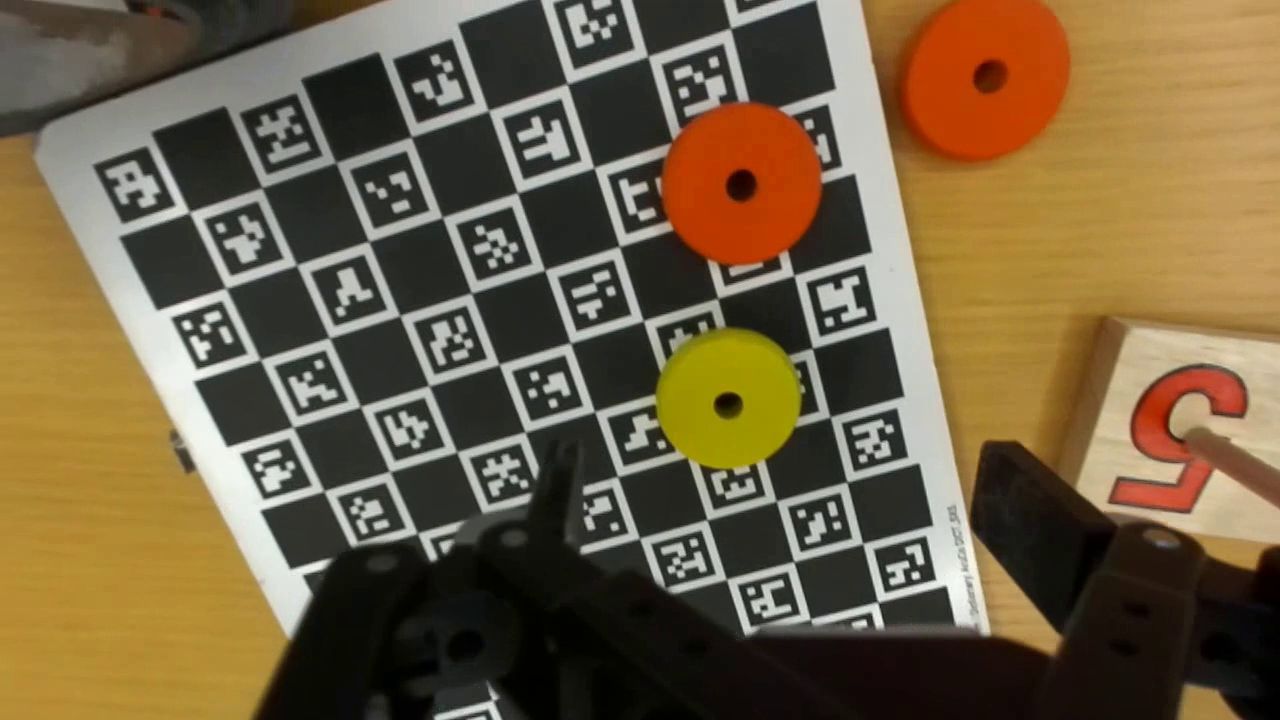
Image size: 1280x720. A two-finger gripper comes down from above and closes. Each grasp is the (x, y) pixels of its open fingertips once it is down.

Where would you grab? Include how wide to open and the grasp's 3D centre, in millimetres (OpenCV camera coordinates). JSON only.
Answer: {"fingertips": [[618, 423], [834, 361]], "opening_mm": 59, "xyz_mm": [22, 7, 193]}

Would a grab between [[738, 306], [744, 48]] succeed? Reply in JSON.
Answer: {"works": true}

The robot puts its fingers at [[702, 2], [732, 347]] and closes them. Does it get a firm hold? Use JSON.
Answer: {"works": false, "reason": "blocked"}

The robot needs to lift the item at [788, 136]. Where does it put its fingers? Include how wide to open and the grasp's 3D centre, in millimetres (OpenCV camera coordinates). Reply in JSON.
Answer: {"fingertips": [[686, 293], [790, 62]], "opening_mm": 59, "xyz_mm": [23, -44, 178]}

